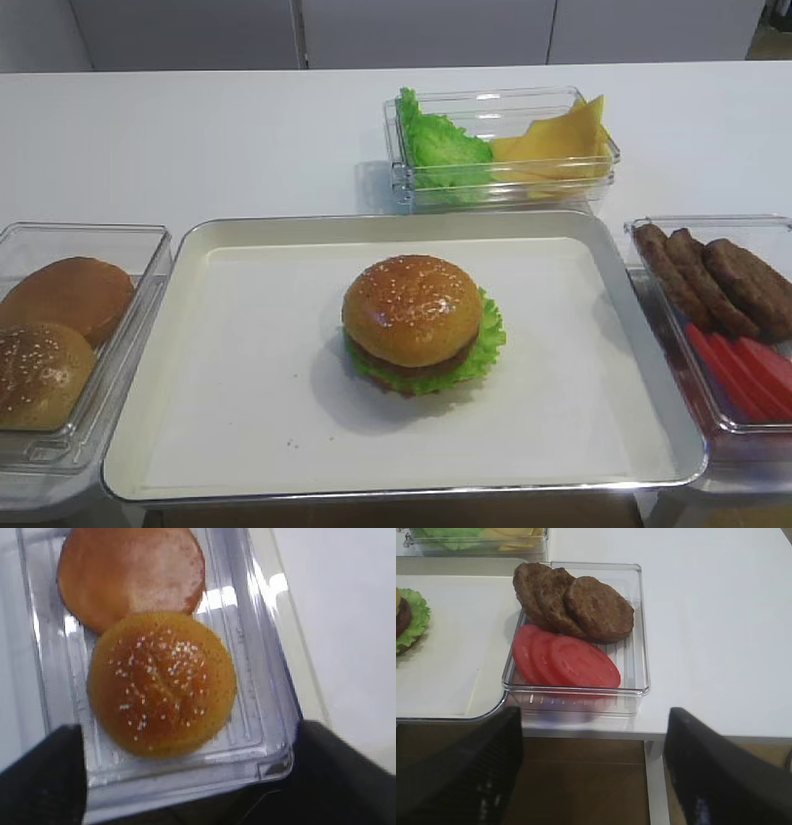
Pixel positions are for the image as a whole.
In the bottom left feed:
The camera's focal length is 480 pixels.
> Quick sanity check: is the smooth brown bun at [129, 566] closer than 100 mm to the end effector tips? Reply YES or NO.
NO
